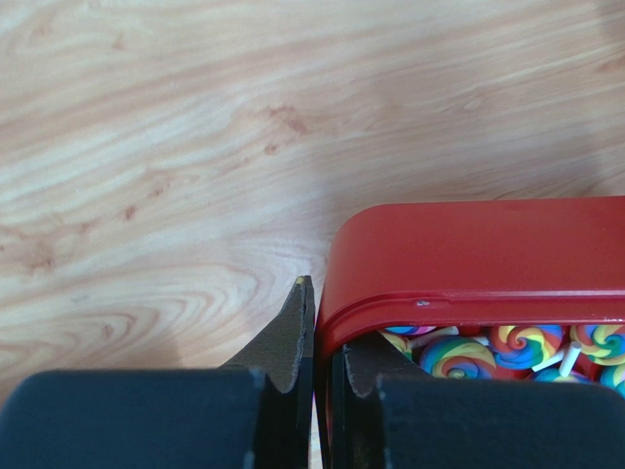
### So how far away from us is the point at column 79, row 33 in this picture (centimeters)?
26.0

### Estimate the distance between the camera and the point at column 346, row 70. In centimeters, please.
24.1

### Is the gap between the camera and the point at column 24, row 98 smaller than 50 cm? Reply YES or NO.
YES

